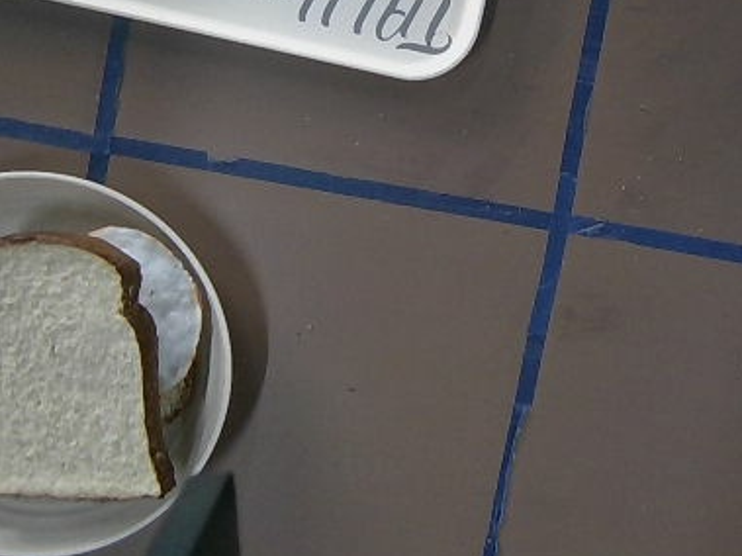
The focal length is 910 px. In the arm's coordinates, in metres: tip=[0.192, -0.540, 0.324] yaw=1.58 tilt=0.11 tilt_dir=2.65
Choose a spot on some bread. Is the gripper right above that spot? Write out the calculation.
Bread: at (55, 416)
Spot straight below the gripper: (437, 271)
Gap right in the picture ≈ -0.187 m
Gap up in the picture ≈ -0.060 m
Picture right, in the arm's axes = (cos(yaw), sin(yaw)) = (cos(1.58), sin(1.58)) = (-0.009, 1.000)
Picture up, in the arm's axes = (-sin(yaw), cos(yaw)) = (-1.000, -0.009)
Move = gap right × picture right + gap up × picture up = -0.187 × (-0.009, 1.000) + (-0.060) × (-1.000, -0.009) = (0.062, -0.186) m
New position = tip + move = (0.192, -0.540) + (0.062, -0.186) = (0.254, -0.726) m
Length of the move = √(0.062² + (-0.186)²) = 0.196 m
Lined up (within 0.02 m)? 0.196 ≥ 0.02, so no
